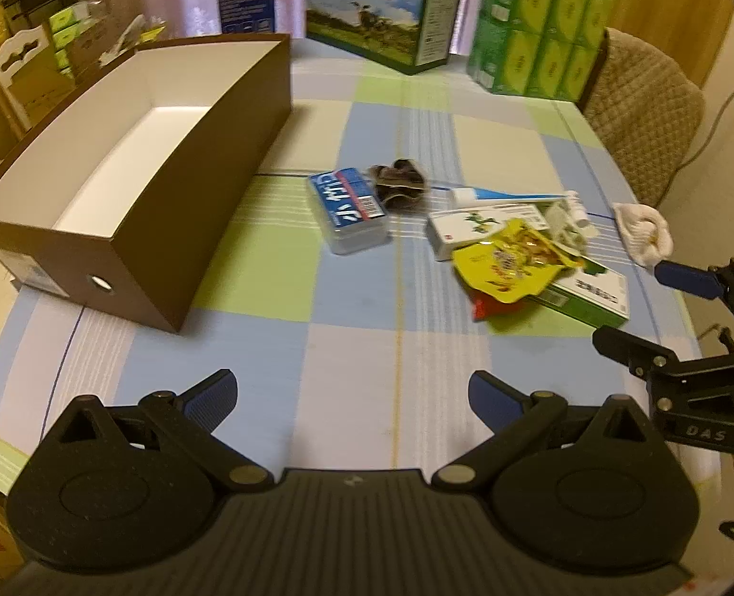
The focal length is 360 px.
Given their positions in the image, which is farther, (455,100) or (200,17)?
(200,17)

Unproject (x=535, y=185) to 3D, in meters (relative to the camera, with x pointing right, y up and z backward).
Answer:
(0.214, 0.139, -0.397)

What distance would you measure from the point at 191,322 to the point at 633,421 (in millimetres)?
288

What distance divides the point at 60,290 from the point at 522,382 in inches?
16.07

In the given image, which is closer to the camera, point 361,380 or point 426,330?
point 361,380

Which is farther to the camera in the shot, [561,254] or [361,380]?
[561,254]

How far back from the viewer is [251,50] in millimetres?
348

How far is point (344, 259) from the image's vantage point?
31.2 cm

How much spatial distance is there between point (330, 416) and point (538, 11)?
638 mm

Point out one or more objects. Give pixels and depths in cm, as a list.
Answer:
- snack bag (510, 262): 28.0 cm
- box (181, 190): 21.9 cm

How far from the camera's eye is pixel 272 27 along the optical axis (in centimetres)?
43.3

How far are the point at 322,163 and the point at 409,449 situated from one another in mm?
306

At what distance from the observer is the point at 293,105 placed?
43.8 cm

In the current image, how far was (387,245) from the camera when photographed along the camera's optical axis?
0.325 m

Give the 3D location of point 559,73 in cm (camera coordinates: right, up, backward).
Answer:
(37.0, 41.8, -49.8)

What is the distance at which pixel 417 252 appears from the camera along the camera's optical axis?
0.324 meters

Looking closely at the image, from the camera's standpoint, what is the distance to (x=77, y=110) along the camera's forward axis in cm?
27.8

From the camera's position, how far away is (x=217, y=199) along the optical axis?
0.925 ft
